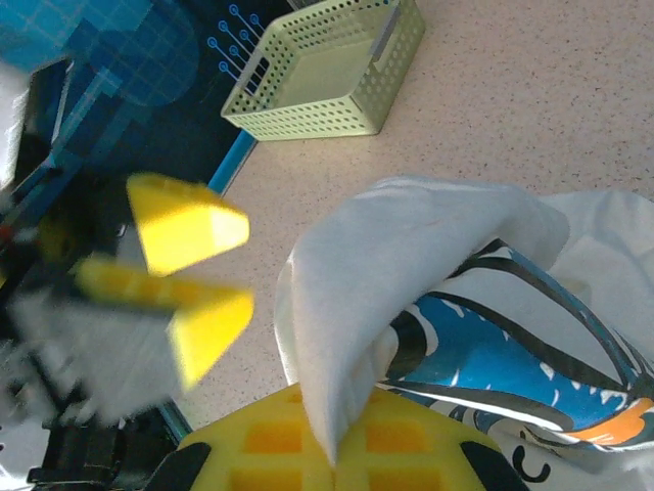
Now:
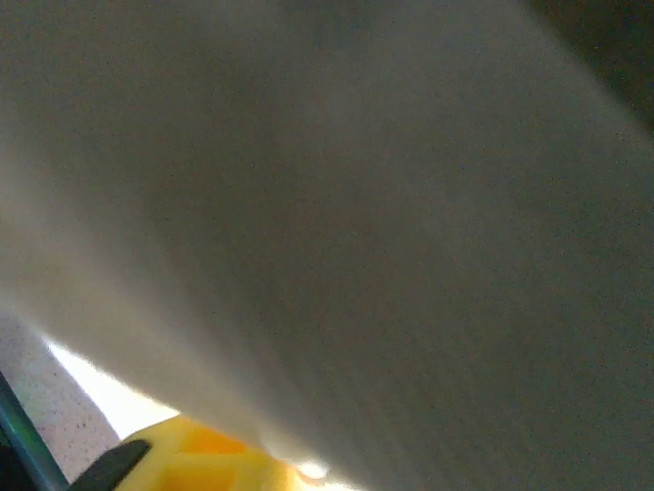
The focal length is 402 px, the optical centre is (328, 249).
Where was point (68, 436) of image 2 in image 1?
hidden
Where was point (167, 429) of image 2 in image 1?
on the gripper
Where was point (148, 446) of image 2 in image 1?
on the gripper
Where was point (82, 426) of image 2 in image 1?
hidden
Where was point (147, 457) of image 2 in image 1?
on the gripper
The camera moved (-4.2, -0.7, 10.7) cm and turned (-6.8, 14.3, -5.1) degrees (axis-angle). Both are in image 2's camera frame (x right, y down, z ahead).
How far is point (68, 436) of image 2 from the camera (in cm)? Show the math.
Same point in image 1: hidden, so can't triangulate
Depth by eye ≈ 33.6 cm
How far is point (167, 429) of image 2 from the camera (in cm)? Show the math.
Same point in image 1: it moves with the camera, so can't triangulate
Depth by eye ≈ 6.8 cm
